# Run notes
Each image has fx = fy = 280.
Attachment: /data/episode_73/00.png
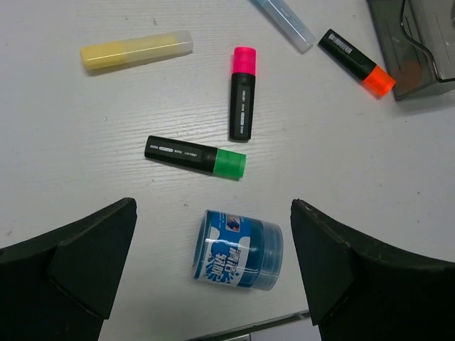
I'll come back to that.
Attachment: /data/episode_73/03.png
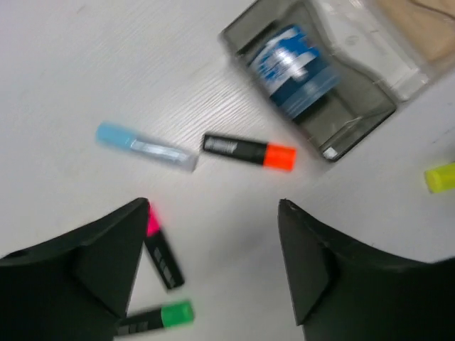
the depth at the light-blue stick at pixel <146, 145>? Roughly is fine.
Approx. 0.32 metres.
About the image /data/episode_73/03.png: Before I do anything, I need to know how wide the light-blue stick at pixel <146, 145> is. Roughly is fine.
Approx. 0.02 metres.
